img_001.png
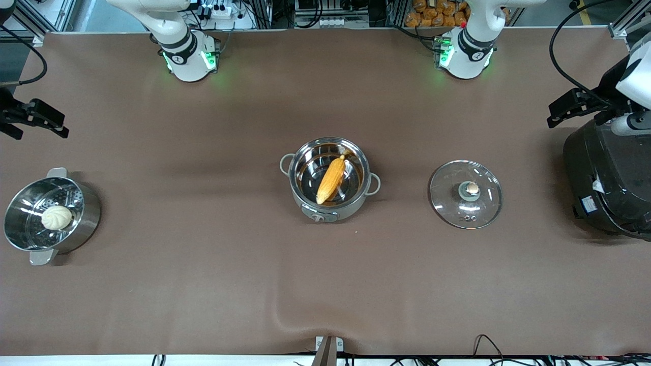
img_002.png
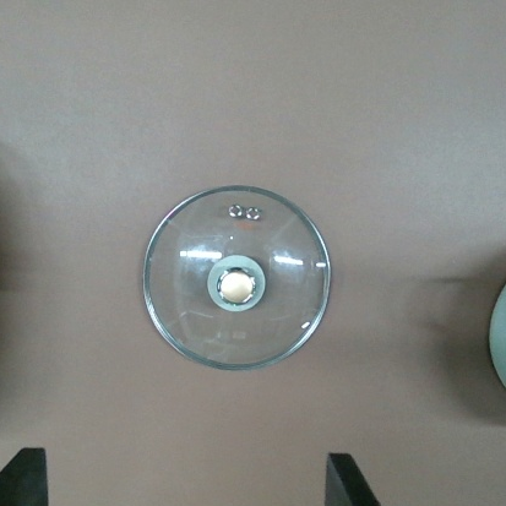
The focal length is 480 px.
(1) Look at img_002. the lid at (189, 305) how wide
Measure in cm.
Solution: 24.3 cm
